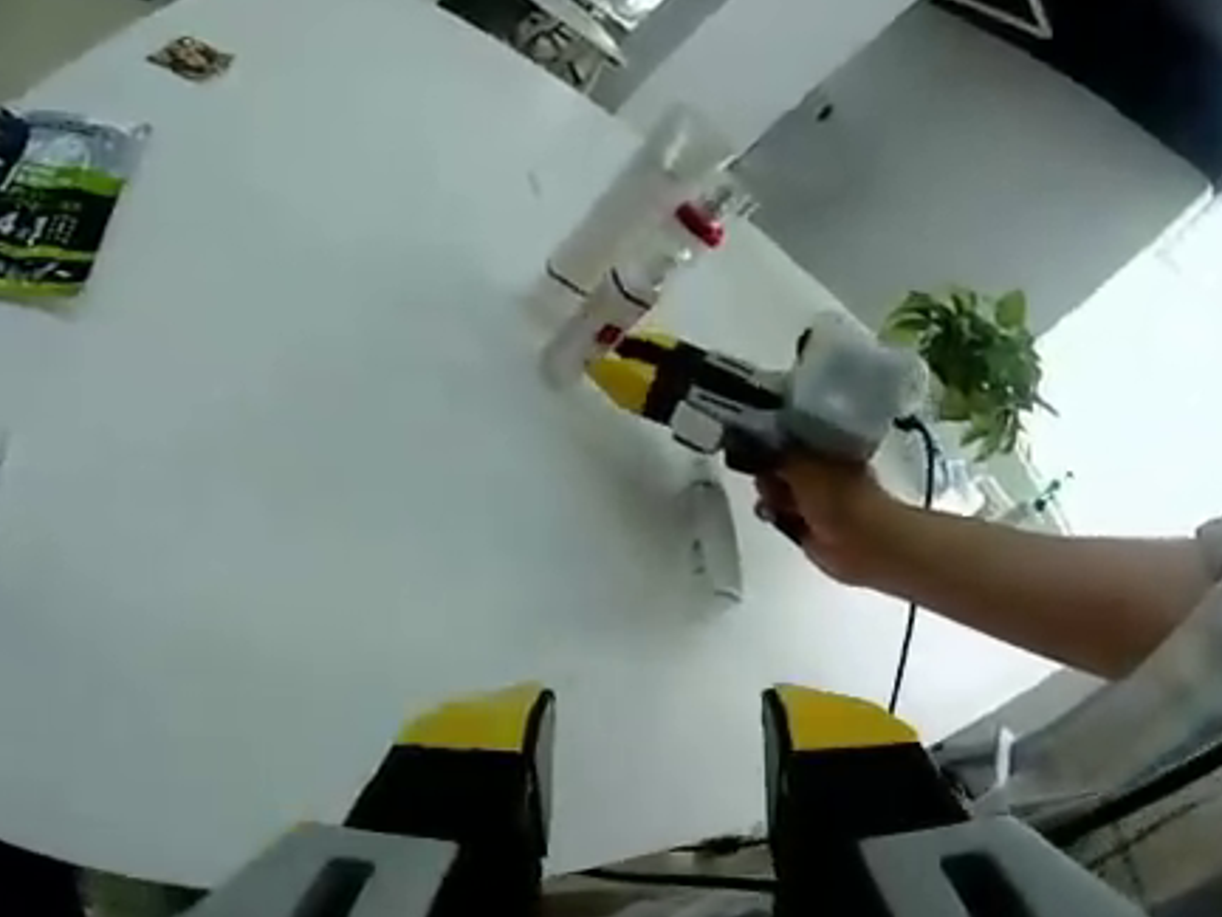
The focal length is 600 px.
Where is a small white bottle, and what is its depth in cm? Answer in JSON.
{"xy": [627, 294], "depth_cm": 35.8}
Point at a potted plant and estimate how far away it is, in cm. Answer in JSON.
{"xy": [977, 345], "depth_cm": 101.1}
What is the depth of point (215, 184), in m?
0.260
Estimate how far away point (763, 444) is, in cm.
33.8
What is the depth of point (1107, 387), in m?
1.912
